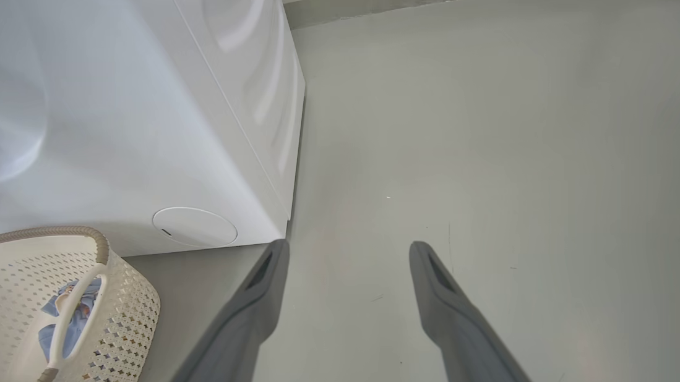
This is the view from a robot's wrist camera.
Not the pixel distance, the real one: how far is the point at (610, 246) from the point at (346, 175)? (in inches) A rough figure will do. Write numbers in words. fourteen inches
Which of the two, the point at (403, 50) or the point at (346, 175), is further from the camera? the point at (403, 50)
Less than 20 inches from the camera: is that where the point at (106, 282) is? Yes or no? yes
nearer the camera? the point at (112, 196) or the point at (113, 156) the point at (113, 156)
Is the point at (636, 381) less than 20 inches away from where the picture was taken? Yes or no? yes
